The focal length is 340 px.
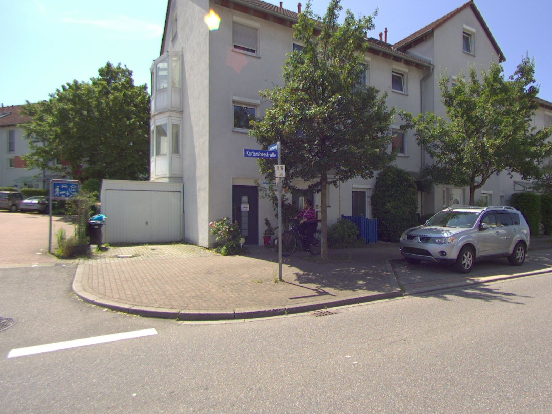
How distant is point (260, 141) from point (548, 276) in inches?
337

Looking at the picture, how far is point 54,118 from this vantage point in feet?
77.0

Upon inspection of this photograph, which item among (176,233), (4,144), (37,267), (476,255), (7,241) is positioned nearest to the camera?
(37,267)

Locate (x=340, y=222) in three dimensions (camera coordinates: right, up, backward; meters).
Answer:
(2.47, -0.56, -12.90)

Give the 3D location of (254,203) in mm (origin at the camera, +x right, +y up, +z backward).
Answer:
(-792, 124, -12428)

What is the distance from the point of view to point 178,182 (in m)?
14.7

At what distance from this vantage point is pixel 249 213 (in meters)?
12.4

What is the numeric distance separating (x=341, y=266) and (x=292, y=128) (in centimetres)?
338

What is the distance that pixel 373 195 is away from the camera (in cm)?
1459

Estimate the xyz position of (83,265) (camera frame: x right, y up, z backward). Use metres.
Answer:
(-4.44, -1.30, -8.02)

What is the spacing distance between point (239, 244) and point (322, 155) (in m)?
3.78

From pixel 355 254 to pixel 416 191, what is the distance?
806cm

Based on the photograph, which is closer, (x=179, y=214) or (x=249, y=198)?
(x=249, y=198)

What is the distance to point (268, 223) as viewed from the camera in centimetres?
1222

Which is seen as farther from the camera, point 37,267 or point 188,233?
point 188,233

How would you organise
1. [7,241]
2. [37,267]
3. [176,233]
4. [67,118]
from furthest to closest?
[67,118], [176,233], [7,241], [37,267]

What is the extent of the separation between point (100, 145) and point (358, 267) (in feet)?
68.3

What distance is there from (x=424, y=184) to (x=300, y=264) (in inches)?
374

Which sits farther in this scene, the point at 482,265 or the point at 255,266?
the point at 482,265

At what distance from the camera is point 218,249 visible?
10445 millimetres

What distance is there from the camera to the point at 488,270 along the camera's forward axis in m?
8.49

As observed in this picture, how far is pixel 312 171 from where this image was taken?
820 cm

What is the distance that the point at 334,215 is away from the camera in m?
14.0
